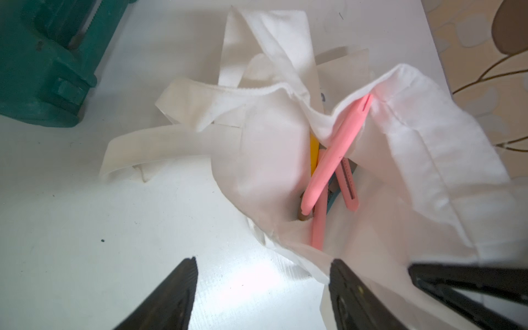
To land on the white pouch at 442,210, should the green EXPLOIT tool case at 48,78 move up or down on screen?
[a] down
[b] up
[a] down
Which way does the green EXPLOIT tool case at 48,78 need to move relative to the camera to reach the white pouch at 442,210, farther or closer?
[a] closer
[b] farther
[a] closer
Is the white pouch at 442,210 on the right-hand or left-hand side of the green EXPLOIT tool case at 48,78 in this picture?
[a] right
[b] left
[a] right
